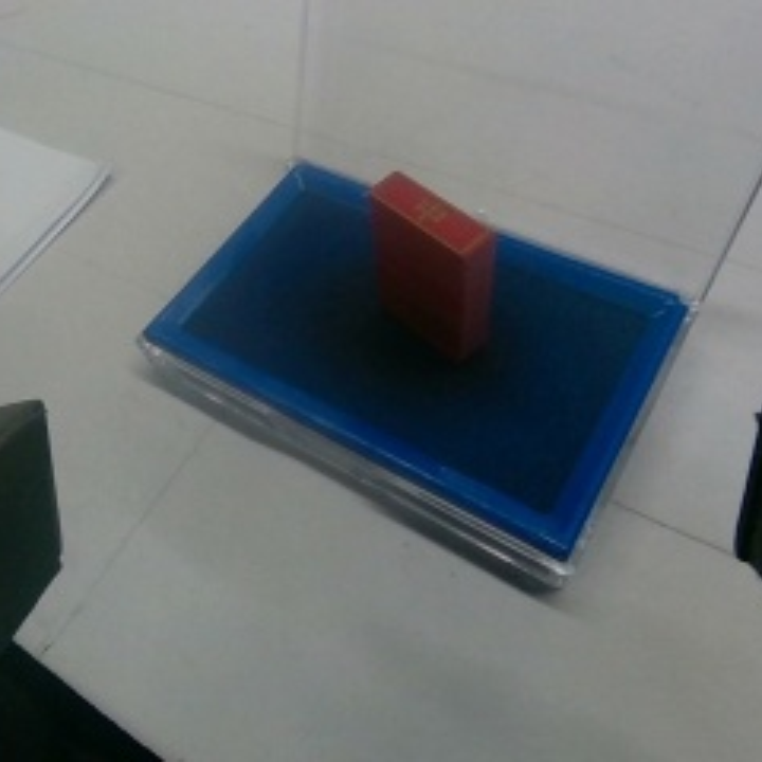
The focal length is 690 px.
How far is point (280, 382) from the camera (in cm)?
19.0
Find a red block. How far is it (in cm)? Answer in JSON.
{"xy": [433, 246], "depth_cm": 16.2}
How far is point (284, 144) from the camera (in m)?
0.268
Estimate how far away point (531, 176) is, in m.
0.242
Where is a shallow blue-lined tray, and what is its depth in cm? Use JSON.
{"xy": [490, 436], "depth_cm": 17.4}
